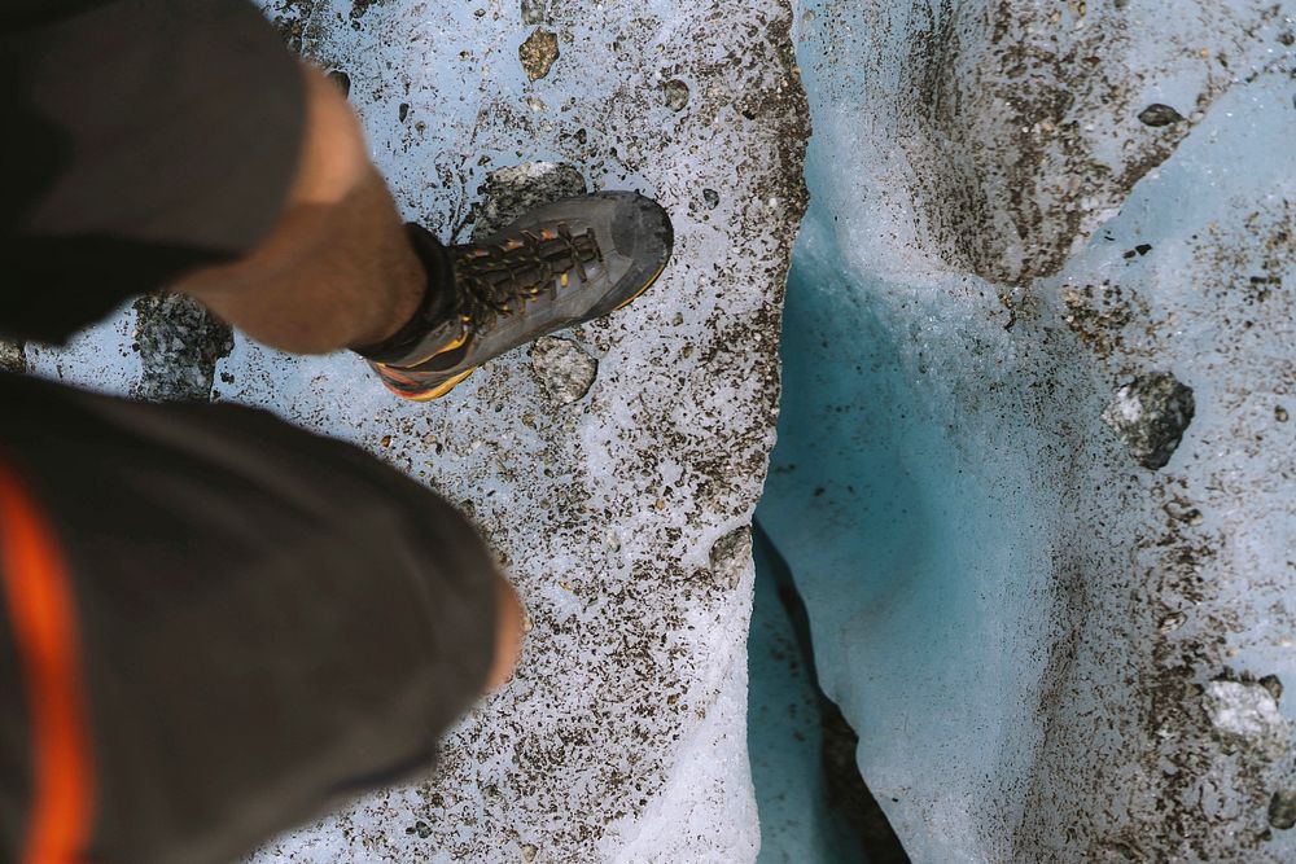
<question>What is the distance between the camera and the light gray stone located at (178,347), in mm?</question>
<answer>883 millimetres</answer>
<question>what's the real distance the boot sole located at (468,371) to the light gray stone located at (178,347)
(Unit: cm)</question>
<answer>29.9 centimetres</answer>
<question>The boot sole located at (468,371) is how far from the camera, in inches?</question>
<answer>32.0 inches</answer>
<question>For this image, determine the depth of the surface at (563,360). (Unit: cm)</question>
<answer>84.9 centimetres</answer>
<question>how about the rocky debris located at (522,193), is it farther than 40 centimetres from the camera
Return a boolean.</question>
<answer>true</answer>
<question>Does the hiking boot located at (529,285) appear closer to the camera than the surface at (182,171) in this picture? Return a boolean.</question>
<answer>false</answer>
